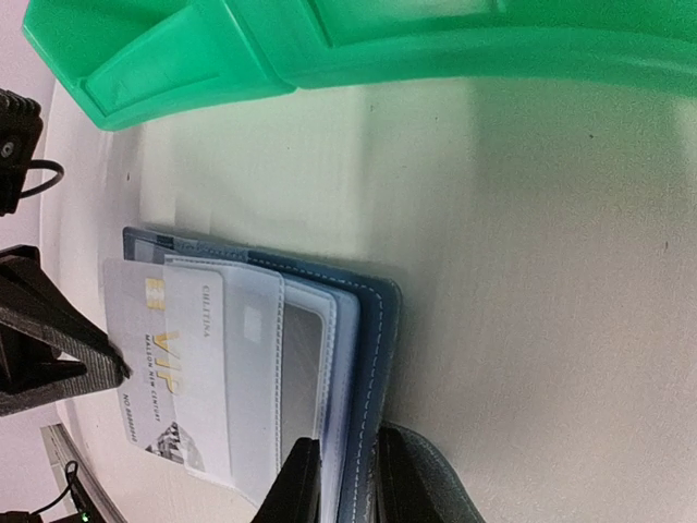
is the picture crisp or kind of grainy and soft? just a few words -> a bit grainy and soft
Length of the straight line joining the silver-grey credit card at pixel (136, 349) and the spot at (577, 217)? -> 0.154 meters
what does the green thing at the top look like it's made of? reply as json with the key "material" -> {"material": "plastic"}
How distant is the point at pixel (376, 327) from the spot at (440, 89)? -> 0.059 meters
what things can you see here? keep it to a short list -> card holder with cards, green bin, black gripper parts, white surface
